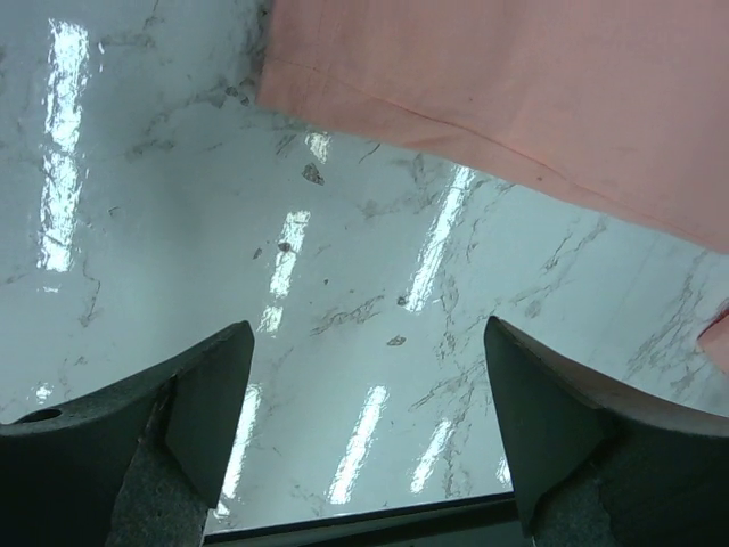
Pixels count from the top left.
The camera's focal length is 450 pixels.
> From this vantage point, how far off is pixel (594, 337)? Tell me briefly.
Relative to the camera, pixel (594, 337) sits at a depth of 31.2 centimeters.
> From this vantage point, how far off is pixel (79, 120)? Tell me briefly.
Relative to the camera, pixel (79, 120) sits at a depth of 14.5 centimeters.
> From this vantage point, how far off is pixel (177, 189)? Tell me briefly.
Relative to the camera, pixel (177, 189) sits at a depth of 16.6 centimeters.
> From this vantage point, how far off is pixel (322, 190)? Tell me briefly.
Relative to the camera, pixel (322, 190) sits at a depth of 18.8 centimeters.
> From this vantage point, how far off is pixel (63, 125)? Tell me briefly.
Relative to the camera, pixel (63, 125) sits at a depth of 14.4 centimeters.
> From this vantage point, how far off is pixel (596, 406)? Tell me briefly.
Relative to the camera, pixel (596, 406) sits at a depth of 7.6 centimeters.
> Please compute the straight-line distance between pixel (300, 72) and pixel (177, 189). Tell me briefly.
As the crow flies, pixel (300, 72) to pixel (177, 189) is 6.3 centimeters.
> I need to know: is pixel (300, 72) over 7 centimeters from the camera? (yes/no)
Yes.
